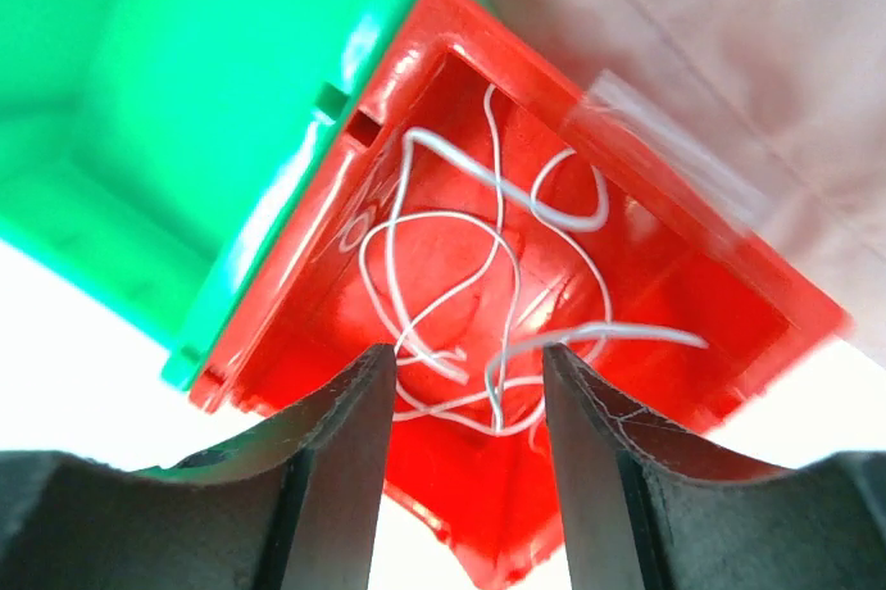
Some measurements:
- the glossy green bin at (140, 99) side relative to gripper (left/right): left
- the glossy green bin along-axis distance ahead of gripper (centimetres): 10.9
